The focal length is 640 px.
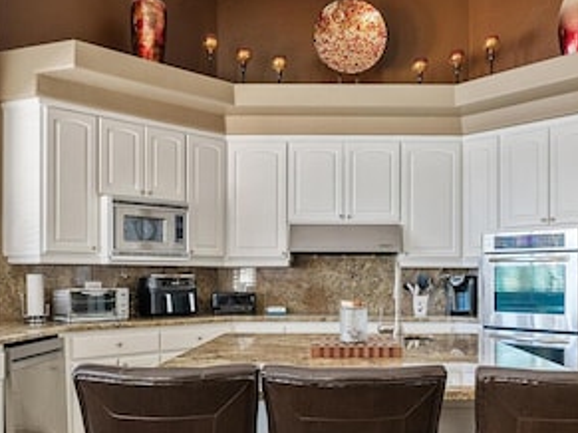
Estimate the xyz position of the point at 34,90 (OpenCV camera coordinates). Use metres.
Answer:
(-1.60, -0.78, 4.37)

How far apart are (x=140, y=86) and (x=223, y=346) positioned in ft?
8.57

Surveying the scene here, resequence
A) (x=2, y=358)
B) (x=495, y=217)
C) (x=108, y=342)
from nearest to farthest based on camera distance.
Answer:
(x=2, y=358)
(x=108, y=342)
(x=495, y=217)

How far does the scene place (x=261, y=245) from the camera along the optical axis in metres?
5.18

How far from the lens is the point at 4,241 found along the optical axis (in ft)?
14.4

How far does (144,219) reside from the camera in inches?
186

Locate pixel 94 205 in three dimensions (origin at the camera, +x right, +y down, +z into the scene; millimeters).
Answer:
(-1309, -55, 4540)

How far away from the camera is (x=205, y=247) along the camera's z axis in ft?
16.7

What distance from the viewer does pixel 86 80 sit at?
455 centimetres

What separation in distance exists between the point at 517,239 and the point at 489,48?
1.64m

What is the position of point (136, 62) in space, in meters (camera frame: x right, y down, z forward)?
(-1.02, -1.02, 4.63)

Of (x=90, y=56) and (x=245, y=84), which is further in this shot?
(x=245, y=84)

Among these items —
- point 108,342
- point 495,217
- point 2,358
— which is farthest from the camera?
point 495,217

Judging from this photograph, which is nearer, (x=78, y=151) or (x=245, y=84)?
(x=78, y=151)

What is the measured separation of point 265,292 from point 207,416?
387cm

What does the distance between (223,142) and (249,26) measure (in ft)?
3.49

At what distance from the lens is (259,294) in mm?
5451

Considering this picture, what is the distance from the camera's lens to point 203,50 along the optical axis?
554cm

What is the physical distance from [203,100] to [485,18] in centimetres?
238

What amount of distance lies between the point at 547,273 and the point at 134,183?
2922 millimetres

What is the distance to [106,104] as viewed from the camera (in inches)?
184

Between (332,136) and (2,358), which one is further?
(332,136)

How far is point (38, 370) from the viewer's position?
360 centimetres
